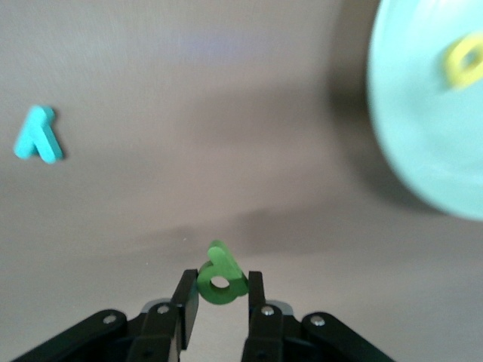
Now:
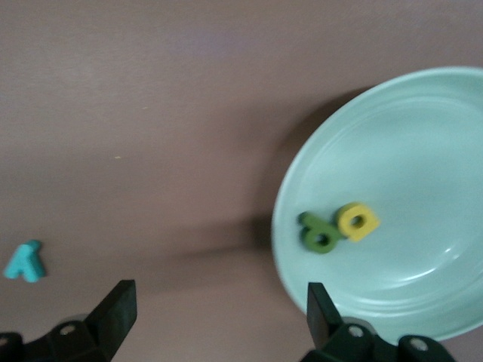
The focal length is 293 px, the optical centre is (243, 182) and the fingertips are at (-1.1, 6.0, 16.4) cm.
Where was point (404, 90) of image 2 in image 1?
out of view
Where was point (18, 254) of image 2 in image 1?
[30, 122]
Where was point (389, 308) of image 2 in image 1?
out of view
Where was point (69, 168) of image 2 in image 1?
out of view
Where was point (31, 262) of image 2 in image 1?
[47, 135]
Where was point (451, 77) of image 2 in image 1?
out of view
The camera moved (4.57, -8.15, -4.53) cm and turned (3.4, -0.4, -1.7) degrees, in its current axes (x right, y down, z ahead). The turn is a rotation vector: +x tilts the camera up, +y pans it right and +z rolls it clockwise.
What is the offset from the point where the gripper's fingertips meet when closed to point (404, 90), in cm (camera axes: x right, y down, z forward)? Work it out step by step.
Match in image 1: out of view, so can't triangulate
Depth ≈ 17.6 cm
Right of the camera = (x - centre x) · depth / focal length = (404 - 243) · 17.6 / 293 = 9.7 cm
Down from the camera = (y - centre y) · depth / focal length = (90 - 182) · 17.6 / 293 = -5.5 cm
From the fingertips = (right, down, depth) - fingertips = (9.7, -5.5, 17.6) - (-1.1, 6.0, 16.4) = (10.8, -11.5, 1.2) cm
Is that point where the fingertips would close? no
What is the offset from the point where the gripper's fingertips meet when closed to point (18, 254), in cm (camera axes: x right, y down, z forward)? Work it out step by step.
Match in image 1: (30, 122)
Lens distortion: small
Without the rotation = (30, 122) rotated by (-3.4, 0.4, 1.7) degrees = (37, 134)
Shift in y = 134 - 254 = -120 px
Pixels from centre = 134 - 182 = -48 px
Depth = (focal length · move down - pixels from centre · move ahead) / shift = (293 · (-8.15) - (-48) · (-4.53)) / (-120) = (-2387.95 - 217.44) / (-120) = -2605.39 / (-120) = 21.7 cm
Right of the camera ≈ -16.9 cm
Down from the camera ≈ 5.5 cm
From the fingertips = (right, down, depth) - fingertips = (-16.9, 5.5, 21.7) - (-1.1, 6.0, 16.4) = (-15.8, -0.5, 5.3) cm
Is that point where the fingertips would close? no
